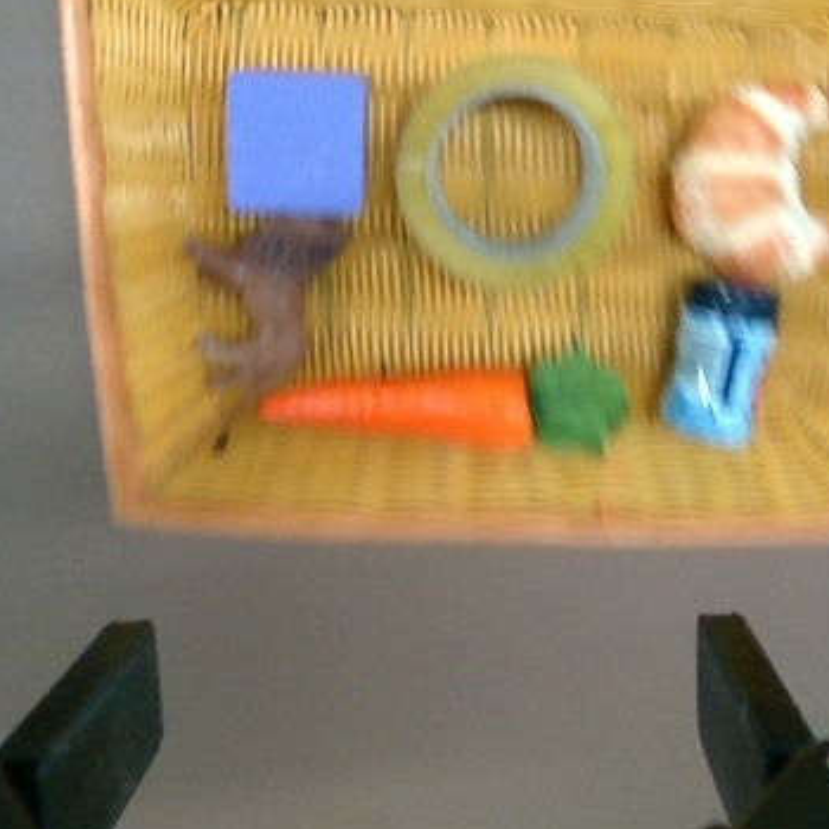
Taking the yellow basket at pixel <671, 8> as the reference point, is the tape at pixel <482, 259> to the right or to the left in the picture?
left
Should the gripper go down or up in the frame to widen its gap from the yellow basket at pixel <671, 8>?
down
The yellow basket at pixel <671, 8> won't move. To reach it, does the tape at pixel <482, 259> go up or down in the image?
up
